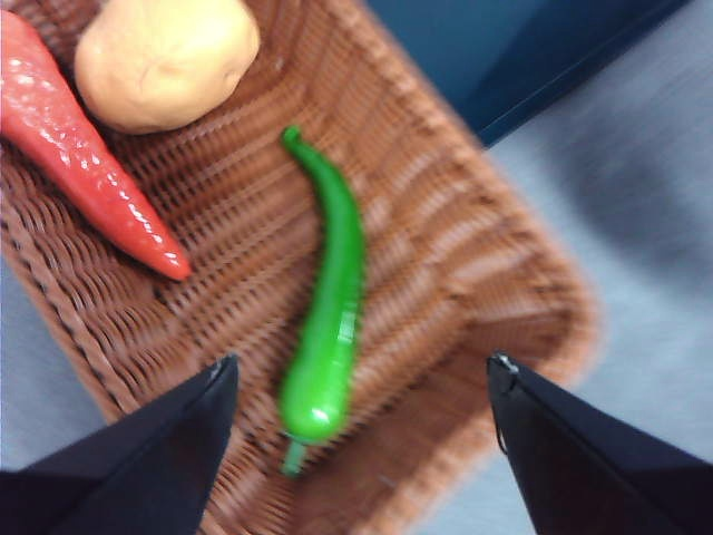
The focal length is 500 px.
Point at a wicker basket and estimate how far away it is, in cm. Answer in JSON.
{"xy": [446, 280], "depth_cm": 27.5}
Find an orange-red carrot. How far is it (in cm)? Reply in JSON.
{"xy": [84, 156], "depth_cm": 23.2}
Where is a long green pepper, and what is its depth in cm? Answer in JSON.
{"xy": [329, 309], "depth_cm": 24.1}
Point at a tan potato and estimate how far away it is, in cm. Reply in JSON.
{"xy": [162, 57], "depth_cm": 23.6}
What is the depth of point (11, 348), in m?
0.263
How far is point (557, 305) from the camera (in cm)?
23.0
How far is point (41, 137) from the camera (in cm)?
22.7
